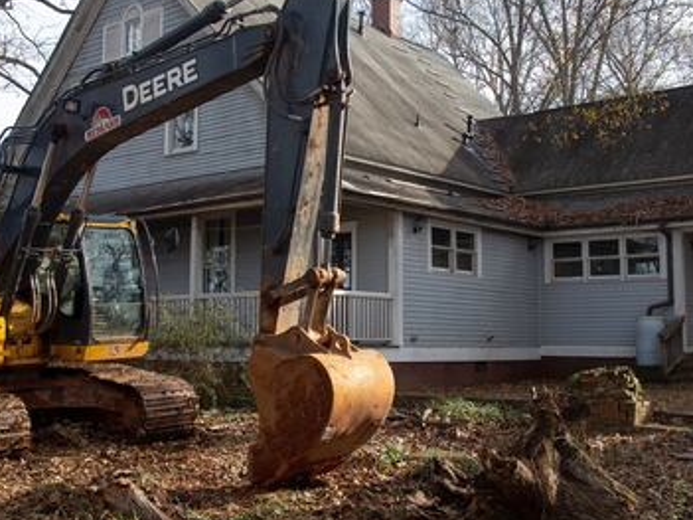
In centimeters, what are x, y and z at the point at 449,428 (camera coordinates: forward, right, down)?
(1156, 115, 188)

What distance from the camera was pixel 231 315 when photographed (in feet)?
54.2

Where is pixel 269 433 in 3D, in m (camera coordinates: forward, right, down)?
(6.90, -0.52, 1.17)

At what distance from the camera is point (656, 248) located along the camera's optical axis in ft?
66.4

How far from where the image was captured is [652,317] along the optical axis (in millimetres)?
19584

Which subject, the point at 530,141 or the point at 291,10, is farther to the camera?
the point at 530,141

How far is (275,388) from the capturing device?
665cm

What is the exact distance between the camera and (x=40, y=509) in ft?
22.1

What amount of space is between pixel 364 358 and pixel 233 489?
1665mm

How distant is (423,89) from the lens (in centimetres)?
2541

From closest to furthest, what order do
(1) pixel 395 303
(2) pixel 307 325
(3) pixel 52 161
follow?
1. (2) pixel 307 325
2. (3) pixel 52 161
3. (1) pixel 395 303

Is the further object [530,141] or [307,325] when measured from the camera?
[530,141]

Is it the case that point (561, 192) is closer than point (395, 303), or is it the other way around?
point (395, 303)

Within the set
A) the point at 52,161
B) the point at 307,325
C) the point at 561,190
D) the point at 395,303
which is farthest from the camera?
the point at 561,190

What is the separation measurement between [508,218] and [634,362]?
3.67 metres

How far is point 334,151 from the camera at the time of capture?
735 cm

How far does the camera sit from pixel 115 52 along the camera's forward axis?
71.5 feet

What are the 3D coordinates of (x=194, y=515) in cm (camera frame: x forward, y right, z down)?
(672, -100, 167)

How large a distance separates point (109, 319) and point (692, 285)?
13127mm

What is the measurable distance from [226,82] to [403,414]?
554cm

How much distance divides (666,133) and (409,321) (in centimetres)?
786

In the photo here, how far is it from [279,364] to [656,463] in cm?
412

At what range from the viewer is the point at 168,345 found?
15563 mm
